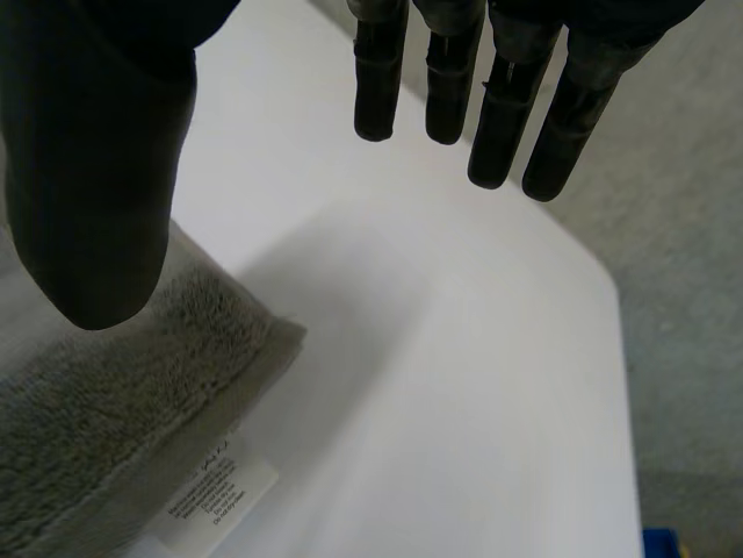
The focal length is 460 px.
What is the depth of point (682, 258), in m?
0.570
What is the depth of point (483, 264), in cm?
41.3
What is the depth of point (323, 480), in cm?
21.0
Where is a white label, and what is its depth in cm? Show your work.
Pixel: (215, 494)
Edge pixels: (189, 480), (237, 524)
Size in the image = √((237 - 189)² + (524 - 480)²) = 65 px
True size ≈ 2.6 cm
Depth = focal length × true size / size in the image = 460 × 2.6 / 65 = 18.4 cm
